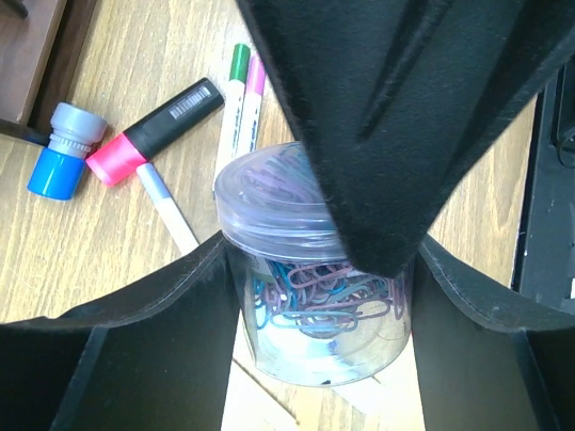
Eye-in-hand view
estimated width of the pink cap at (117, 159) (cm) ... 3.2
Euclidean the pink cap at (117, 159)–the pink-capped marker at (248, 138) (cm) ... 9.3
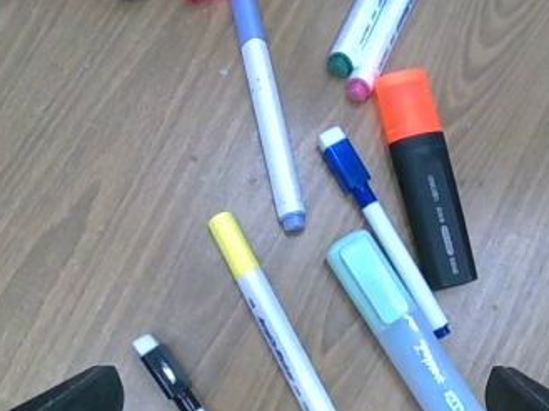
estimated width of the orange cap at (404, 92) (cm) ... 2.5
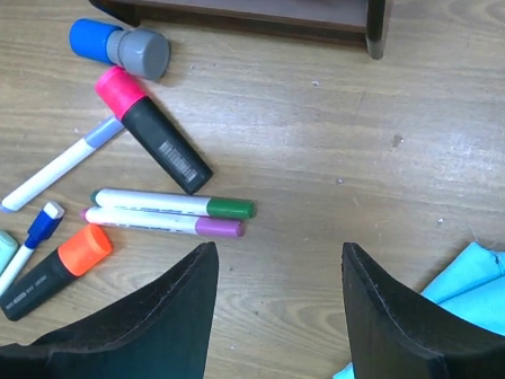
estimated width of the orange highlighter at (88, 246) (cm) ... 2.5
